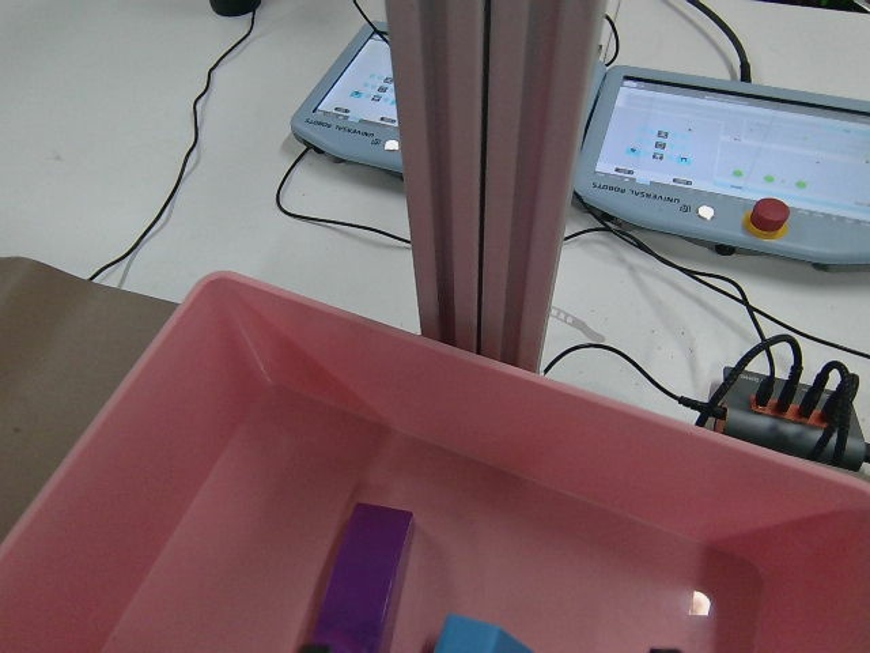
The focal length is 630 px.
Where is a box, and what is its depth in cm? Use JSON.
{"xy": [587, 523], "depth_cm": 34.2}
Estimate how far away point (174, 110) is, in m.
0.749
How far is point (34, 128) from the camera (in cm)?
74.7
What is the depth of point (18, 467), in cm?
38.1
